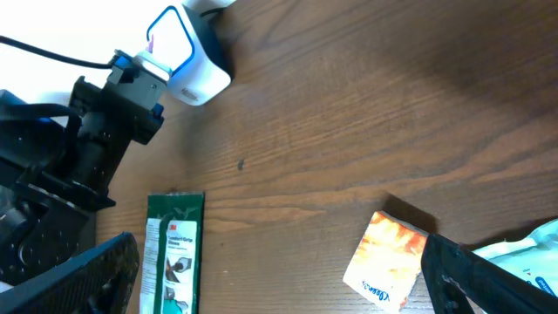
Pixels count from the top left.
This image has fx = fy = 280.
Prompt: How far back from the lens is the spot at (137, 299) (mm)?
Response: 479 mm from the camera.

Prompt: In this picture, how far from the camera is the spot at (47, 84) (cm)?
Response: Its depth is about 59.0 cm.

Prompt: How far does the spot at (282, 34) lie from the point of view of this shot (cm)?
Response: Maybe 38.5 cm.

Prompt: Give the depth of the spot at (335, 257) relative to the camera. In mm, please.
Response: 297 mm.

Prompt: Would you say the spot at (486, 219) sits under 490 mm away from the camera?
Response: Yes

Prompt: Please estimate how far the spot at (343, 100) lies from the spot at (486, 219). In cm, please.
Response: approx 17.5 cm

